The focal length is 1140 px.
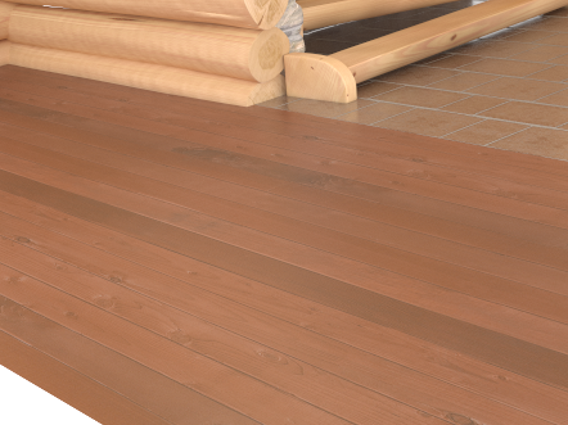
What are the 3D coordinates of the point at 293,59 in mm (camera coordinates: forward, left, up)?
(7467, -54, 976)

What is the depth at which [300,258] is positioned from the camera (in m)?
4.91

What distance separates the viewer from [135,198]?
5880 mm

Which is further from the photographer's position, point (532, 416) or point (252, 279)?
point (252, 279)

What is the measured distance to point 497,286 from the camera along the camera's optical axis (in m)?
4.47

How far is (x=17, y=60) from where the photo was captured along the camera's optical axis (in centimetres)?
947

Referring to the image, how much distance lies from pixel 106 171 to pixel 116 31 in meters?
2.30

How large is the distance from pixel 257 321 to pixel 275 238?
88 centimetres

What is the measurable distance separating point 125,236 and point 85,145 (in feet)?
5.66

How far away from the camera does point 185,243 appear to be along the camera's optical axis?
5202 mm

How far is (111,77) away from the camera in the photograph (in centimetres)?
847

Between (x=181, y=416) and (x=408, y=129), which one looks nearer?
(x=181, y=416)

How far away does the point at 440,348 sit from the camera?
4.02 m

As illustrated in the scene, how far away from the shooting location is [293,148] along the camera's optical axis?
6.47m

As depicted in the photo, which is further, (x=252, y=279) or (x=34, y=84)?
(x=34, y=84)

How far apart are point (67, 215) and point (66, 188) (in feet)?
1.52

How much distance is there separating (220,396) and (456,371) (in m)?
0.79

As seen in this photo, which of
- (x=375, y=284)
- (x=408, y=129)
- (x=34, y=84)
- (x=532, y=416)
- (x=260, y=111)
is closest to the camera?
(x=532, y=416)

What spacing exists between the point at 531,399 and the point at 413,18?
636 centimetres

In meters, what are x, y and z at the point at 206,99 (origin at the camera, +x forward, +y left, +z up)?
(7.71, 0.52, 0.75)

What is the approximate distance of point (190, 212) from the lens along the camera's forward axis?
560 centimetres

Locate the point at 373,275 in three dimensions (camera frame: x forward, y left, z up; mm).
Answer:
(4678, -359, -257)

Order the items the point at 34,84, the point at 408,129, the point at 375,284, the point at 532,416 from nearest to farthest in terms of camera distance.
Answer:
the point at 532,416
the point at 375,284
the point at 408,129
the point at 34,84
